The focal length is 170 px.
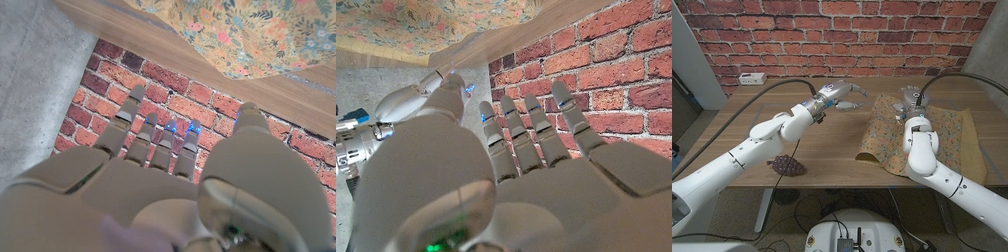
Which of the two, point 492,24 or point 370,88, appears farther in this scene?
point 370,88

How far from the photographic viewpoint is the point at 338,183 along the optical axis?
0.639 meters

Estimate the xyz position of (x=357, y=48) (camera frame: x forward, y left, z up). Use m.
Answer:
(0.487, 0.404, 0.198)

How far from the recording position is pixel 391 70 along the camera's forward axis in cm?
73.8

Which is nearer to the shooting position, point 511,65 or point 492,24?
point 492,24

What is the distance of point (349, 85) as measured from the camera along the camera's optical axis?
65.6 cm

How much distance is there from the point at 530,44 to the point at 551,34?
0.343 feet

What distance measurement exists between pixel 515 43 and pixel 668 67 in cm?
48.2

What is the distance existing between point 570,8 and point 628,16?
0.155 meters

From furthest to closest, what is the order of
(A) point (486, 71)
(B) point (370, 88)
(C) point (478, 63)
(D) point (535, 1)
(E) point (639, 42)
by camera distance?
(A) point (486, 71)
(C) point (478, 63)
(B) point (370, 88)
(E) point (639, 42)
(D) point (535, 1)

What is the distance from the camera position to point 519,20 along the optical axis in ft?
1.289

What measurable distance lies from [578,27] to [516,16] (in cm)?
28.0

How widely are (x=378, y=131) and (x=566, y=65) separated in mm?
574

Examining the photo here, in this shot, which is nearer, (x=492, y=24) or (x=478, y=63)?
(x=492, y=24)

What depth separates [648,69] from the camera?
1.405ft

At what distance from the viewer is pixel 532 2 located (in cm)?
35.6

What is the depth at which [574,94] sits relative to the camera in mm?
591

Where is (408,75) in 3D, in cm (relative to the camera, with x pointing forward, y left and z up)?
(77.9, 42.6, 21.0)

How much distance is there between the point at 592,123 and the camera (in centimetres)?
56.5

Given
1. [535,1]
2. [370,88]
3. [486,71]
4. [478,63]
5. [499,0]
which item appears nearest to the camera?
[499,0]

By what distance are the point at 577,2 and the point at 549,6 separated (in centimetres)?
7.4

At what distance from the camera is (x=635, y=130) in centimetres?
47.5

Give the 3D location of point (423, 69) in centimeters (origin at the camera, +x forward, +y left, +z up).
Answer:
(81.5, 37.9, 24.6)
